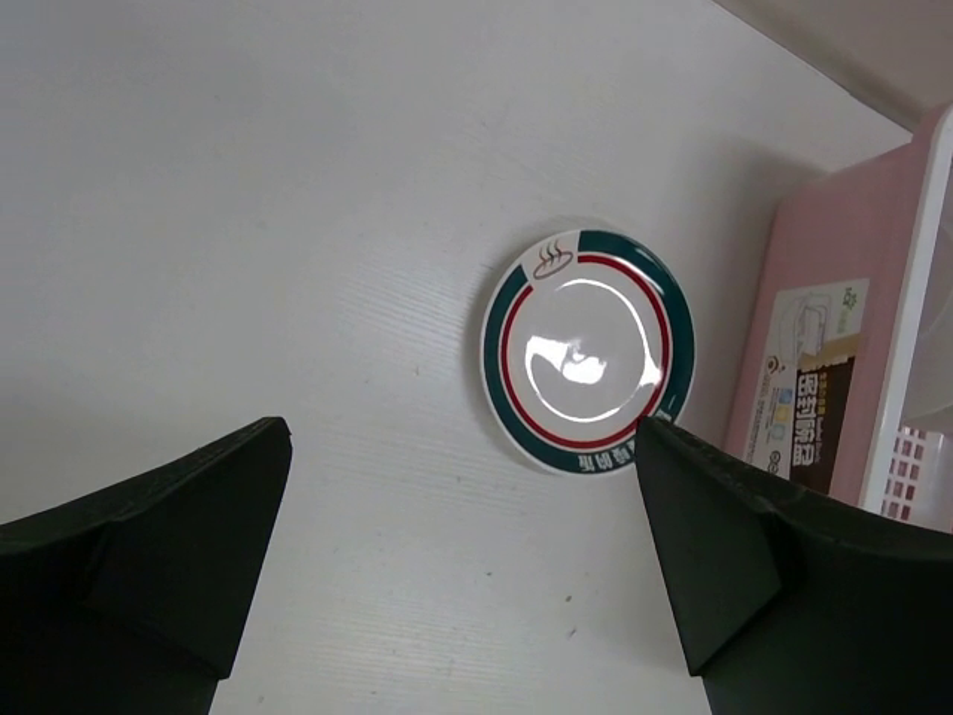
vector from the fingertips to the label, camera axes (x right, y down, z forward), in inches? Answer: (9.4, -0.3, 10.5)
